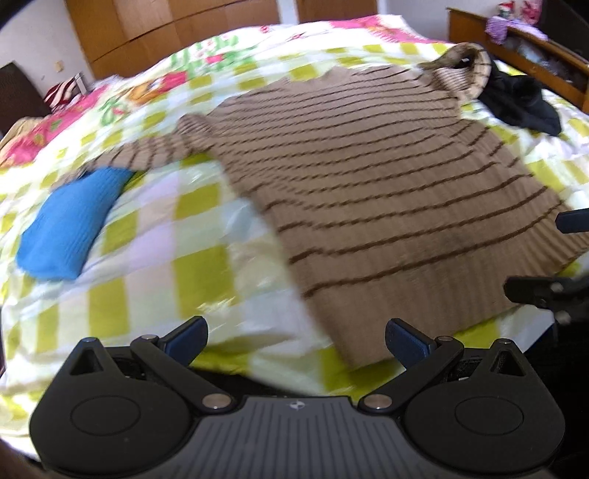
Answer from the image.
Query: Say the depth of the checked bedspread near column 154, row 258.
A) 253 mm
B) 593 mm
C) 165 mm
D) 387 mm
Result: A
Query: Is the spot at pixel column 278, row 309 or is the spot at pixel column 395, row 172 the farther one from the camera?
A) the spot at pixel column 278, row 309
B) the spot at pixel column 395, row 172
Result: B
Query: How far back from the lens is the spot at pixel column 283, row 74?
A) 487 mm
B) 1804 mm
C) 937 mm
Result: A
Query: how far away is the blue cloth near column 70, row 228 from the camera in this shot
A) 558 mm
B) 255 mm
Result: B
Query: Distance of the blue cloth near column 70, row 228 relative to the spot at pixel column 286, row 454?
A) 225 mm
B) 360 mm
Result: B
